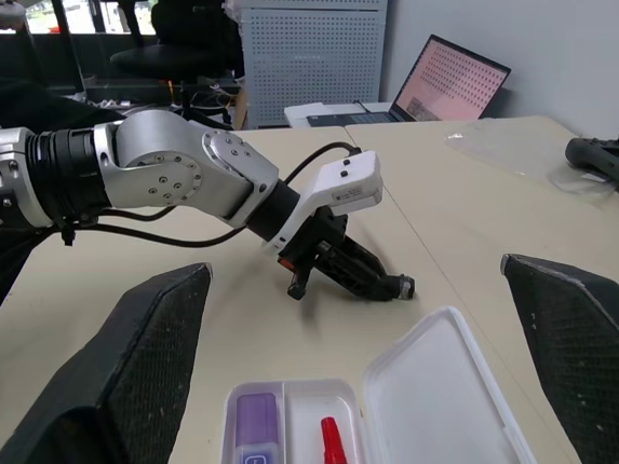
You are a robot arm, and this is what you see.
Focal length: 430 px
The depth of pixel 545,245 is 46.2 centimetres.
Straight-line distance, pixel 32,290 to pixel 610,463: 43.1 centimetres.
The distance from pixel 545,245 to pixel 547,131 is 37.2 centimetres.
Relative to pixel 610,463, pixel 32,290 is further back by 31.5 centimetres.
